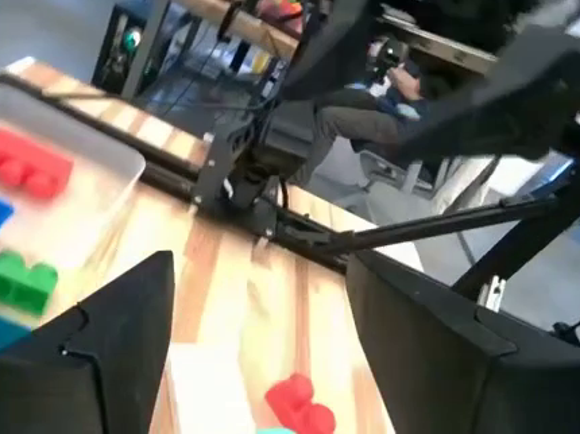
For a person standing where the camera is and facing the same way, which hand, left or right, is farther from the green brick at column 15, row 279? Right.
For someone facing the lens head-on, which arm, right or left, could reach the green brick at column 15, row 279 without crossing their body? Right.
With a dark bar growing down from the image's top, would the red brick at column 20, row 163 stay uncovered longer than the green brick at column 15, row 279? No.
Of right or left, which half of the picture contains the red brick at column 20, row 163? Left.
Cropping slivers off the image's lower edge, which object is lost sooner, the green brick at column 15, row 279 or the red brick at column 20, row 163? The green brick.
